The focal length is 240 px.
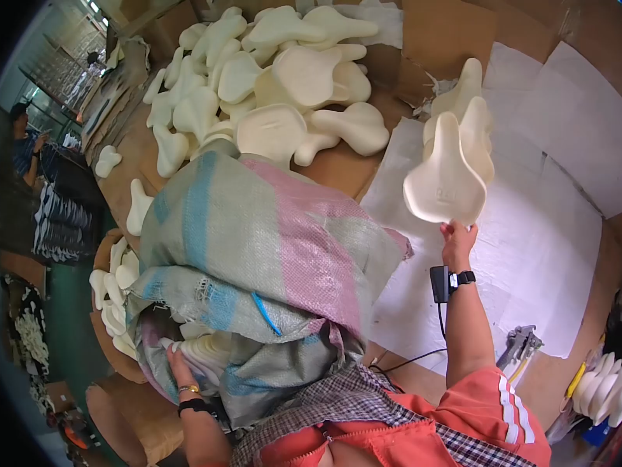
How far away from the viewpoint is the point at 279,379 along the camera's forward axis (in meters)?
0.360

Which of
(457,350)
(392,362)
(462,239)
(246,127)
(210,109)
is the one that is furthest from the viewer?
(210,109)

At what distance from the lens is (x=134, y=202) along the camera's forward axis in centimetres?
81.2

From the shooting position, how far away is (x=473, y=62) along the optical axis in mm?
403

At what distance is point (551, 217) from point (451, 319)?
522mm

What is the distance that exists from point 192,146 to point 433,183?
86.3 cm

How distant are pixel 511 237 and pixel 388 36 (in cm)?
71.5

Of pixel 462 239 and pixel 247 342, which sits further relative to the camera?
pixel 462 239

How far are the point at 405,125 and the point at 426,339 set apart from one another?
1.976 feet

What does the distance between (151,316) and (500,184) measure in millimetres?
1075

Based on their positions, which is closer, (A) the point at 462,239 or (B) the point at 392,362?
(A) the point at 462,239

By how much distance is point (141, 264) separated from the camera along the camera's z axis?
56.1 cm

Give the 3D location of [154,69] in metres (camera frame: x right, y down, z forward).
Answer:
(-1.045, -1.026, 1.012)

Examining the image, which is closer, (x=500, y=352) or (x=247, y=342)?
(x=247, y=342)

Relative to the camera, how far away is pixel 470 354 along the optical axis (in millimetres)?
281

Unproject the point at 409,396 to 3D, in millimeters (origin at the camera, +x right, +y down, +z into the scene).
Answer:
(128, 225, 252)

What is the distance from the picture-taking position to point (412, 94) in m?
0.674

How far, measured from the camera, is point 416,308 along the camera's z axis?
50.7cm

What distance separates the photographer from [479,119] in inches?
16.76

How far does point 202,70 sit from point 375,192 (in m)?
0.864

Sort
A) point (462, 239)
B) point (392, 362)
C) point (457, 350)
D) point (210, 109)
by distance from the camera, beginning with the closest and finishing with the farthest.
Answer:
1. point (457, 350)
2. point (462, 239)
3. point (392, 362)
4. point (210, 109)

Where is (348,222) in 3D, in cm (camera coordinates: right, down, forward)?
(6.8, -2.0, 42.6)

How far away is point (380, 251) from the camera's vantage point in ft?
1.403
